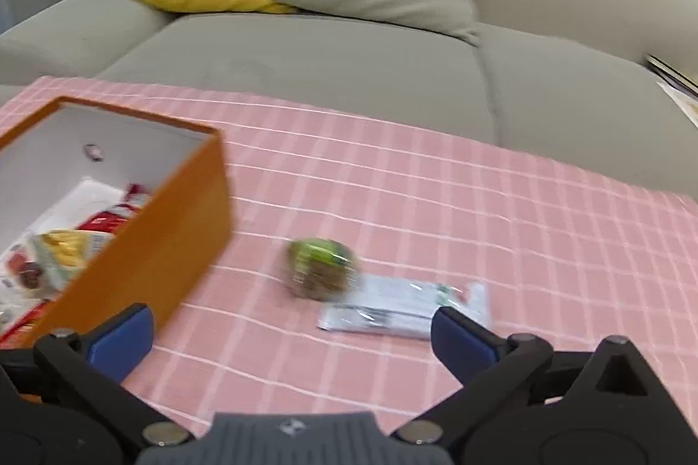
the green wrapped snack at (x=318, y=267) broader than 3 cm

yes

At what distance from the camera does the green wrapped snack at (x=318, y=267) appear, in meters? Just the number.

0.331

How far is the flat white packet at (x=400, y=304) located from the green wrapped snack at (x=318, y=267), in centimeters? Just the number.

7.6

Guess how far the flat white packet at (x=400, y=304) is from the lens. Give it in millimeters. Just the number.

338

